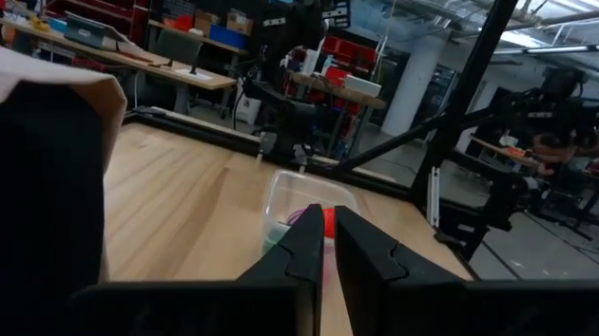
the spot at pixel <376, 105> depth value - 237 centimeters
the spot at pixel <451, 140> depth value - 73 centimeters
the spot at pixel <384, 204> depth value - 74 centimeters
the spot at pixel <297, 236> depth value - 8 centimeters
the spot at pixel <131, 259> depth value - 33 centimeters
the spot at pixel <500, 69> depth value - 477 centimeters
